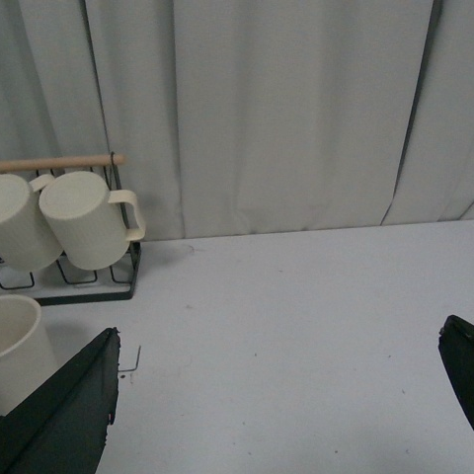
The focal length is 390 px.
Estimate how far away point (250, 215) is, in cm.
63.9
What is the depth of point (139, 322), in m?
0.49
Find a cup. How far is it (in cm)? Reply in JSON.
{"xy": [80, 209], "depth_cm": 42.3}
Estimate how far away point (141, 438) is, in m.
0.35
